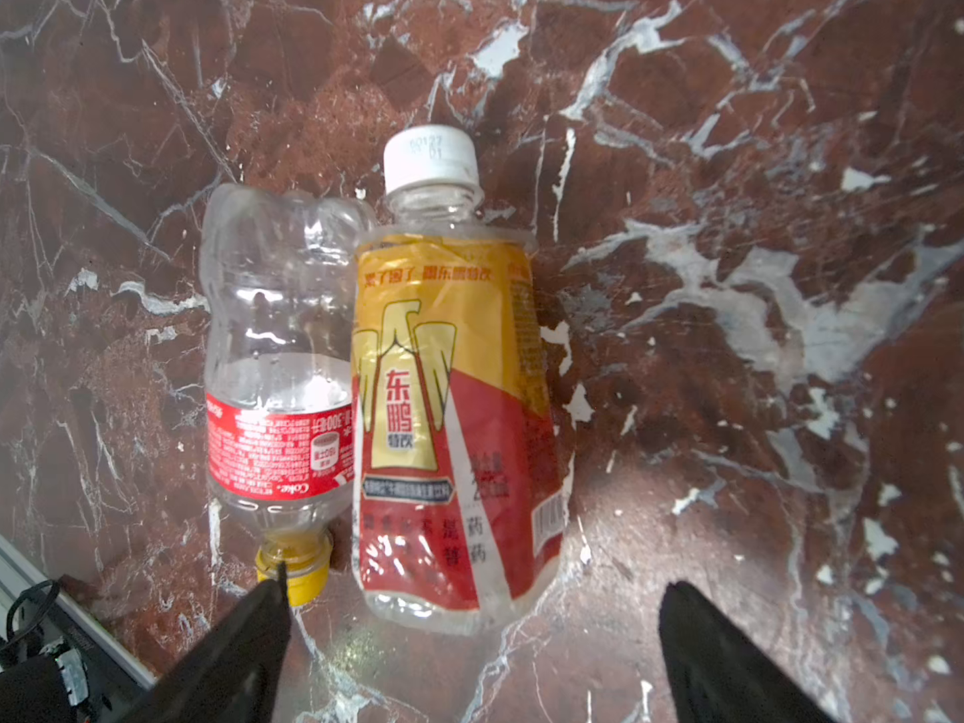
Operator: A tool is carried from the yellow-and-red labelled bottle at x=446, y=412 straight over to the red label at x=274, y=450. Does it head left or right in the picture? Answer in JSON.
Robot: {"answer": "left"}
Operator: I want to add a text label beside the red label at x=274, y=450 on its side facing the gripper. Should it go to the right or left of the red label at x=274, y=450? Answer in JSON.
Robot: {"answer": "right"}
